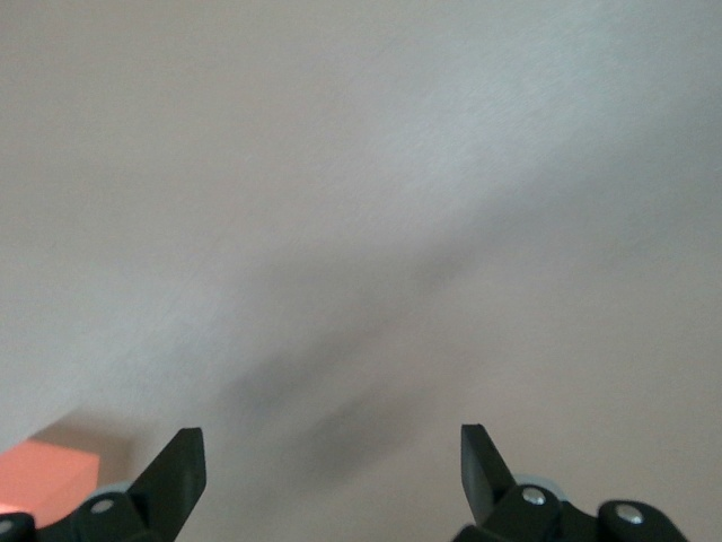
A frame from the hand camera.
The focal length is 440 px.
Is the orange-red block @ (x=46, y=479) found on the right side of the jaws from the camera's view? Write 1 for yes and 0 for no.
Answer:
0
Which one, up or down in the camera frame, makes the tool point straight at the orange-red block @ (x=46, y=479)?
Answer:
down
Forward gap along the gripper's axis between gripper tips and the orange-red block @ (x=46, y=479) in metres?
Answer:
0.118
